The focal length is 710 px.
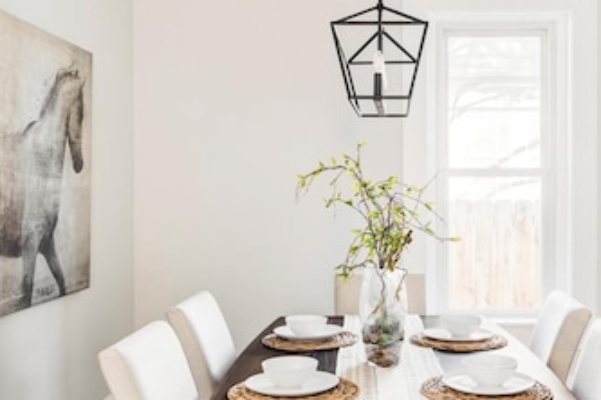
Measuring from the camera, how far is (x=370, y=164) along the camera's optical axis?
3855mm

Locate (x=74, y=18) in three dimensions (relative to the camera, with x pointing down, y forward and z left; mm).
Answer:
(-809, 3276, 994)

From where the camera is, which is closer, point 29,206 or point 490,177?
point 29,206

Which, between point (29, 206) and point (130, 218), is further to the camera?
point (130, 218)

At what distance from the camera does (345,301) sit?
3.27 m

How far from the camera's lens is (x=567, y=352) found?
238 centimetres

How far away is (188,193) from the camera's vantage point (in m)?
3.99

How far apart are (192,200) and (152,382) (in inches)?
88.1

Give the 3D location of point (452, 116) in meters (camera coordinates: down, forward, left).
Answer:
(-0.48, 3.98, -0.87)

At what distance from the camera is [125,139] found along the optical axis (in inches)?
153

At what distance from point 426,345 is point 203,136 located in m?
2.00

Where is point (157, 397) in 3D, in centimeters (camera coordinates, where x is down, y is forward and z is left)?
(49, 181, 35)

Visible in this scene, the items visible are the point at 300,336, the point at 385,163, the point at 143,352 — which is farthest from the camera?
the point at 385,163

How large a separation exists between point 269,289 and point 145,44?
1514mm

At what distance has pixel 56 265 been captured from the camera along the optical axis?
3.00 meters

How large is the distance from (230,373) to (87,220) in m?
1.43

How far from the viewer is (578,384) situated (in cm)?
204

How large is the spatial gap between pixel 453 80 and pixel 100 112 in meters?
1.90

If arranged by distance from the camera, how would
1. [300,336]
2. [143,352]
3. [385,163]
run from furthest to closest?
[385,163] → [300,336] → [143,352]

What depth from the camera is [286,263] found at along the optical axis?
12.9 feet

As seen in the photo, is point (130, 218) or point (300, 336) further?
point (130, 218)

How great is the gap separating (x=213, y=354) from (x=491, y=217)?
2.07 meters

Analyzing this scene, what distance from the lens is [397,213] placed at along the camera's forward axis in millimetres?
2200
